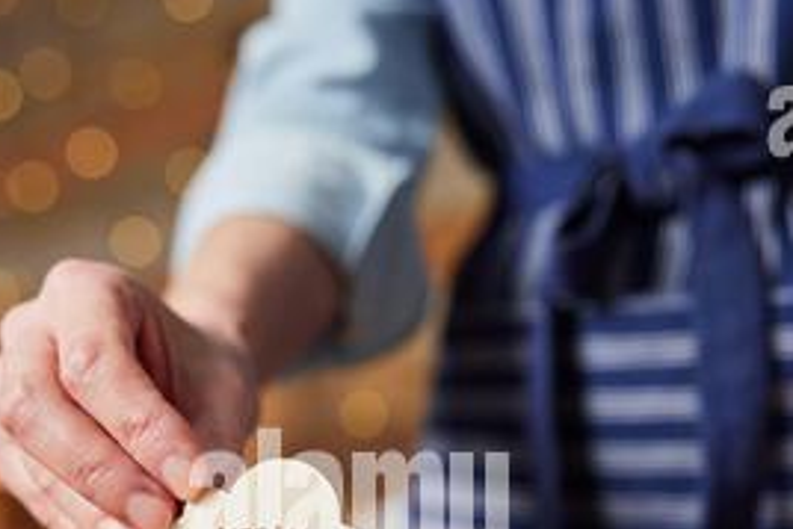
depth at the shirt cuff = 112 cm
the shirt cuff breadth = 11 cm
